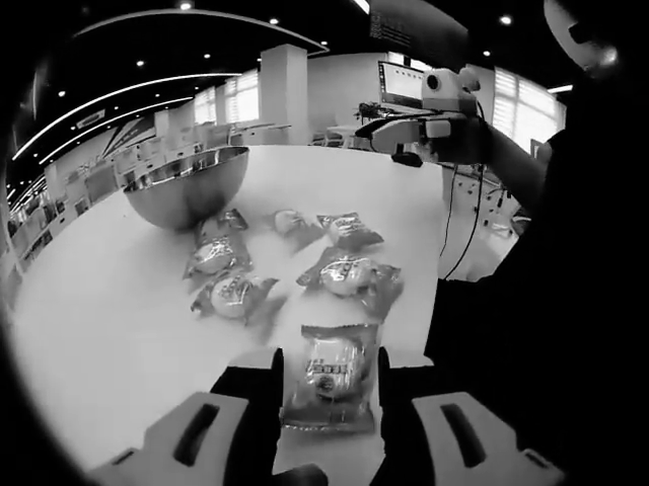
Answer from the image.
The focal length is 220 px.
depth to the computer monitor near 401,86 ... 69.8cm.
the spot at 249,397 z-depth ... 6.1cm.
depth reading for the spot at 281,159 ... 59.1cm.
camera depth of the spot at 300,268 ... 19.6cm.
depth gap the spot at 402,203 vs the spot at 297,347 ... 19.5cm.
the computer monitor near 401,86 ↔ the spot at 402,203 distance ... 75.0cm.
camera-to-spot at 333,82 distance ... 383.4cm.
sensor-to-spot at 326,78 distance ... 383.4cm.
